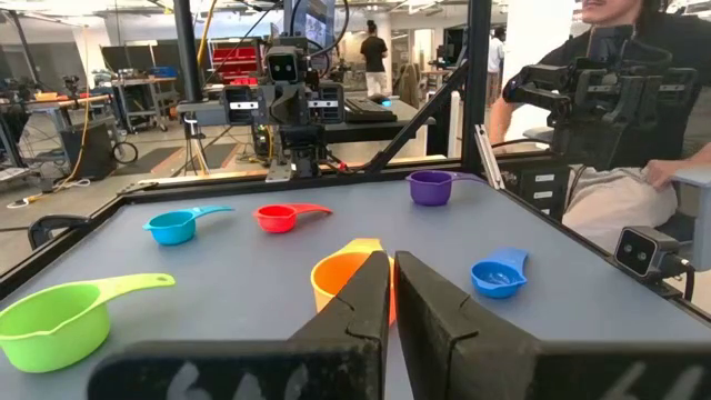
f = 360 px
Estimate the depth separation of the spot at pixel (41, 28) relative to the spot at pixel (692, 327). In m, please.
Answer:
about 3.65 metres
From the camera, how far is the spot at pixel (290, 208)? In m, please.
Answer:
about 0.57 metres
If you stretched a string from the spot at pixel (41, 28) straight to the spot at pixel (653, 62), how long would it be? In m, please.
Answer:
about 5.53 metres
